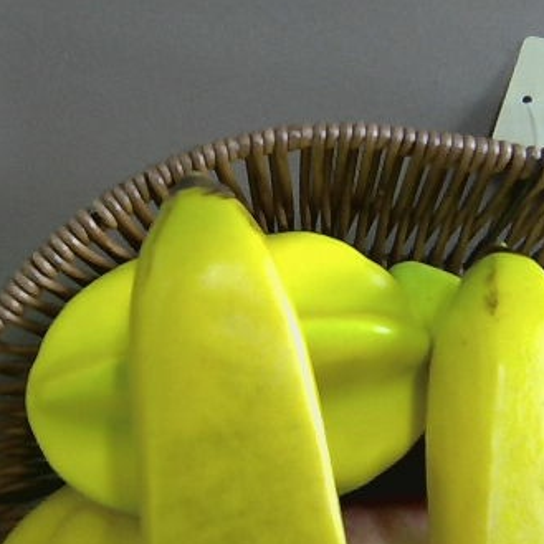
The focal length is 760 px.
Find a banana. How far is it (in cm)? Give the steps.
Location: (242, 526)
Endpoints: (136, 425), (316, 400)
Size in pixels = √((316 − 136)² + (425 − 400)²) = 182 px
Actual size ≈ 3.1 cm
Distance from the camera = focal length × actual size / size in pixels = 760 × 3.1 / 182 = 12.9 cm
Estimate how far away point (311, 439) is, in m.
0.13
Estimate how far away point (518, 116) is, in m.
0.24
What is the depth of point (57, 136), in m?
0.24
